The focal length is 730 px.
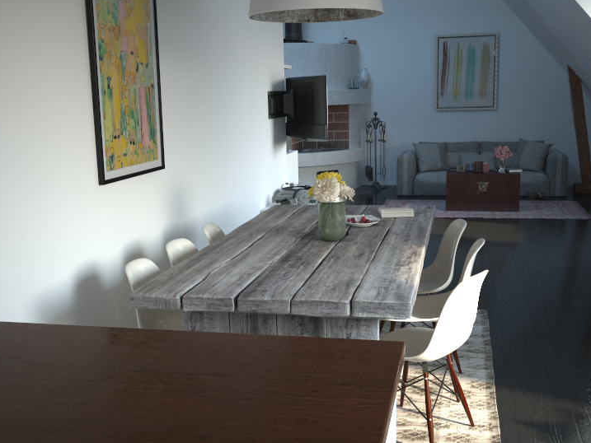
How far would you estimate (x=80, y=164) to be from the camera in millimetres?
3570

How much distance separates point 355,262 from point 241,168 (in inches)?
117

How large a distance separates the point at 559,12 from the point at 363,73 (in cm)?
413

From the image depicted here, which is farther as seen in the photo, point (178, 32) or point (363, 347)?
point (178, 32)

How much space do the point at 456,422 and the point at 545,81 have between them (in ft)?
30.2

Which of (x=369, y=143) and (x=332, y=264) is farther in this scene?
(x=369, y=143)

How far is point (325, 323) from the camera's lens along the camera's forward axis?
301cm

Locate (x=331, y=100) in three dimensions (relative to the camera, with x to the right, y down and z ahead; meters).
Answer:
(0.55, -1.85, 11.22)

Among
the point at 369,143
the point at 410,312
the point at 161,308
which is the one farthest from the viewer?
the point at 369,143

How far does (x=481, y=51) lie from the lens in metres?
11.6

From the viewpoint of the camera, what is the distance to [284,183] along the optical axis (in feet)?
25.3

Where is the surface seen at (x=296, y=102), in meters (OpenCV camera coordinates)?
(0.01, -1.22, 7.51)

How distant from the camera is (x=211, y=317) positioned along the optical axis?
10.2 feet

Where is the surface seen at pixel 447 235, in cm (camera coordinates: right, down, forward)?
(92, 8, 443)

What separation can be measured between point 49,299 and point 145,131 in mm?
1298

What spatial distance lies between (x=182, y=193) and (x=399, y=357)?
10.8 ft

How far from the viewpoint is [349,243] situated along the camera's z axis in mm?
3822

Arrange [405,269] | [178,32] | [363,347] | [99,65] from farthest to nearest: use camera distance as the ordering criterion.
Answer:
1. [178,32]
2. [99,65]
3. [405,269]
4. [363,347]

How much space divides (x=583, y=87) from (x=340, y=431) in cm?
1069

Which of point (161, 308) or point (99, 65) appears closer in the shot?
point (161, 308)

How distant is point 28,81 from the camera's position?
3139mm

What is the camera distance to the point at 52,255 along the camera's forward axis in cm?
333

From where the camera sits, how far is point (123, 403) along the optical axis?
1.56 meters
